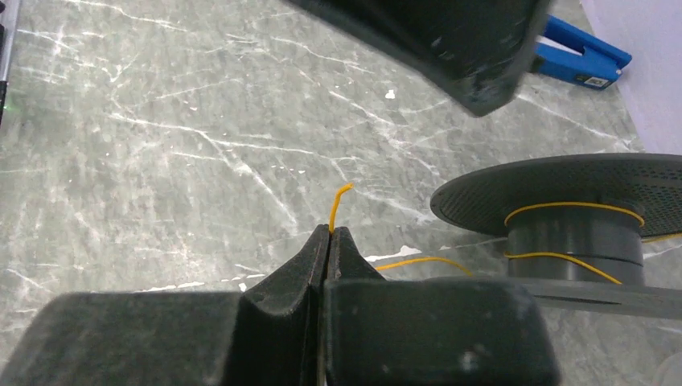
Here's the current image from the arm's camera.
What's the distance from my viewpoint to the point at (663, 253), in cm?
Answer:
35.0 centimeters
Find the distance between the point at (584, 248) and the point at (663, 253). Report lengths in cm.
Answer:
23.0 centimeters
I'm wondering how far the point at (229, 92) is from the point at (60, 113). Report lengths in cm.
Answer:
18.9 centimeters
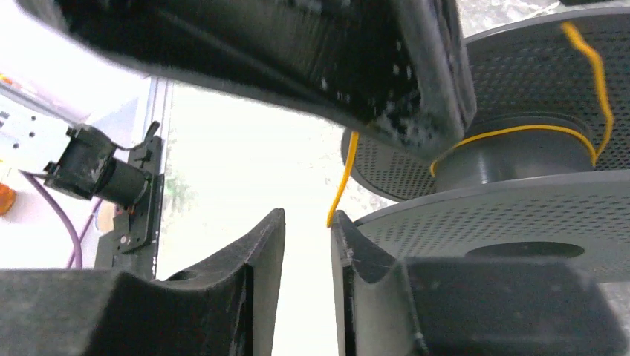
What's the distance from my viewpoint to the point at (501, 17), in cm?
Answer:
36.1 centimeters
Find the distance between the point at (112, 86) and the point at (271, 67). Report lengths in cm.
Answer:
77.8 centimeters
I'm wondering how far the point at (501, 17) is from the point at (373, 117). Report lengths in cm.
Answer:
38.9 centimeters
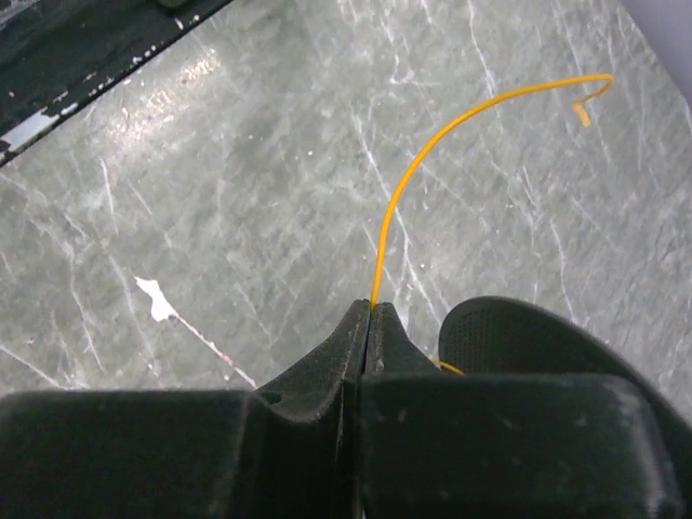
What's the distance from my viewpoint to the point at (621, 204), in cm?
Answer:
44.0 centimeters
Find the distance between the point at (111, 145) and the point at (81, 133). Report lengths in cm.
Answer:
1.9 centimeters
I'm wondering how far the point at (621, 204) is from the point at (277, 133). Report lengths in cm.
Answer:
33.7 centimeters
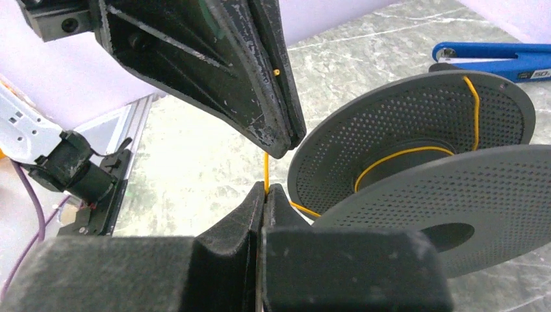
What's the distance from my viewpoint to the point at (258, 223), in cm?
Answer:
8.9 centimeters
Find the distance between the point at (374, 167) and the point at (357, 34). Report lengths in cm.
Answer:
46.1 centimeters
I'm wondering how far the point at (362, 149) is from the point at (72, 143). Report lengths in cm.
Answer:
45.9 centimeters
